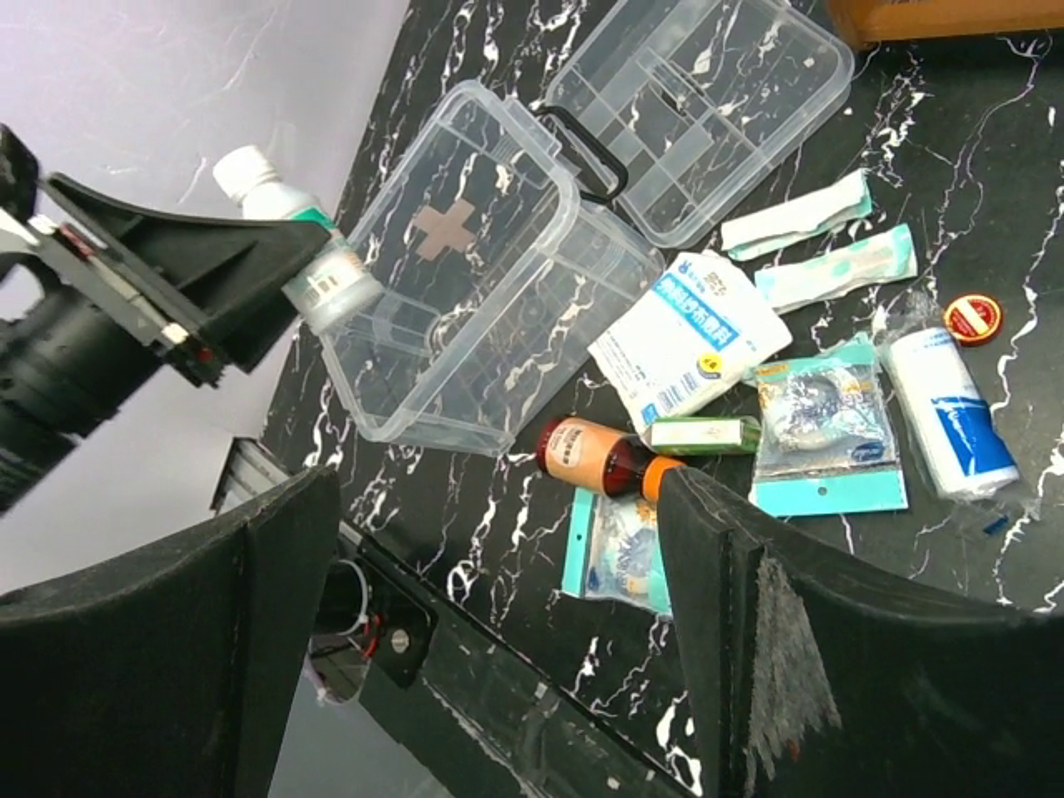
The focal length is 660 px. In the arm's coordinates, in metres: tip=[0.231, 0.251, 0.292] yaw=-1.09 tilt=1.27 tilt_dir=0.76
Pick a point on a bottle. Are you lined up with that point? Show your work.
Bottle: at (589, 456)
Where the gripper would land if it went straight down: (845, 544)
Gap right in the image ≈ -0.133 m
Gap up in the image ≈ 0.059 m
Image right, in the arm's axes = (cos(yaw), sin(yaw)) = (cos(-1.09), sin(-1.09)) = (0.462, -0.887)
Image up, in the arm's axes = (-sin(yaw), cos(yaw)) = (0.887, 0.462)
Move = gap right × image right + gap up × image up = -0.133 × (0.462, -0.887) + 0.059 × (0.887, 0.462) = (-0.009, 0.145) m
Goal = tip + move = (0.231, 0.251) + (-0.009, 0.145) = (0.222, 0.396) m
Distance to move = √((-0.009)² + 0.145²) = 0.145 m
Lined up (within 0.02 m)? 0.145 ≥ 0.02, so no
